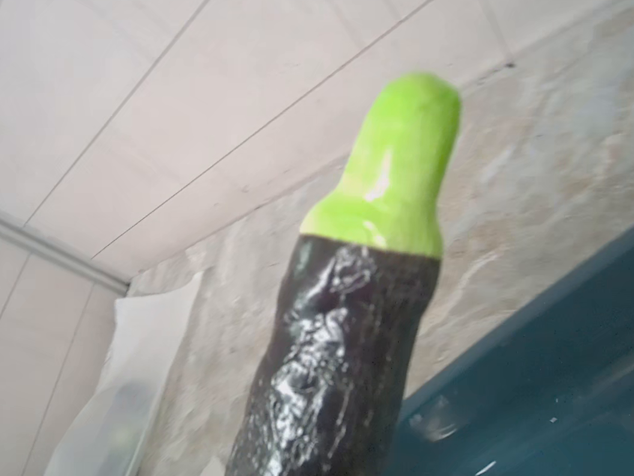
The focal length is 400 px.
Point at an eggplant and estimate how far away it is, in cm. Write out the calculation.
Location: (332, 372)
Edge pixels: (271, 337), (407, 369)
Size in the image = √((407 - 271)² + (369 - 337)²) = 140 px
True size ≈ 2.7 cm
Depth = focal length × true size / size in the image = 400 × 2.7 / 140 = 7.7 cm
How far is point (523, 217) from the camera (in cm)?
27.9
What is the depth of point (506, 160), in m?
0.306
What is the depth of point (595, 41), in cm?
29.3
